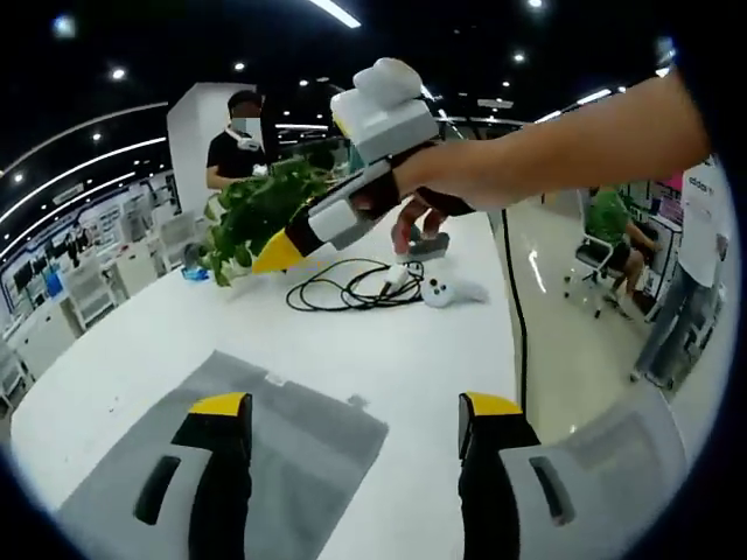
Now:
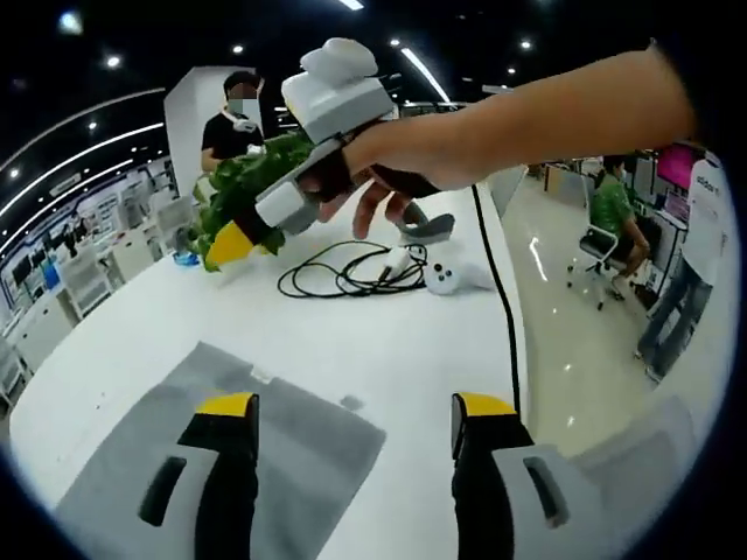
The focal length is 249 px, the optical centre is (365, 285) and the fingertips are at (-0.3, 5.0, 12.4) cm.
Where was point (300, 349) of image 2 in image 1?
[310, 356]
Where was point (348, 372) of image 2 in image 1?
[355, 376]
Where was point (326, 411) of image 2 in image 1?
[334, 409]
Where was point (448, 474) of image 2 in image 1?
[454, 472]
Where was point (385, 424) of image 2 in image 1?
[388, 419]
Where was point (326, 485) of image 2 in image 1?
[333, 477]
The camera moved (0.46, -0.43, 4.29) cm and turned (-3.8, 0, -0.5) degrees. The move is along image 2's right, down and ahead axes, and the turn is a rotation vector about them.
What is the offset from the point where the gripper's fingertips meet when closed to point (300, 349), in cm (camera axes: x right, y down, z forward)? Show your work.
Same point in image 1: (310, 356)
Lens distortion: too large to triangulate
Depth ≈ 34.2 cm
Right of the camera ≈ -9.3 cm
Down from the camera ≈ 9.3 cm
From the fingertips = (right, down, depth) − fingertips = (-9.3, 9.3, 34.2) − (-0.3, 5.0, 12.4) = (-9.0, 4.3, 21.8) cm
Between the fingers? no
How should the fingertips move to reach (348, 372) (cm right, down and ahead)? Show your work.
Same point in image 1: (355, 376)
Lens distortion: small
With the camera's turn undone = (355, 376) rotated by (3.8, 0, 0.5) degrees = (355, 358)
Shift in y = 358 − 372 = -14 px
Pixels from centre = 358 − 285 = 73 px
Depth = (focal length × move down − pixels from centre × move ahead) ÷ shift = (249 × (-0.43) − 73 × 4.29) ÷ (-14) = (-107.07 − 313.17) ÷ (-14) = -420.24 ÷ (-14) = 30.0 cm
Right of the camera ≈ -2.1 cm
Down from the camera ≈ 11.1 cm
From the fingertips = (right, down, depth) − fingertips = (-2.1, 11.1, 30.0) − (-0.3, 5.0, 12.4) = (-1.8, 6.1, 17.6) cm
Between the fingers? no
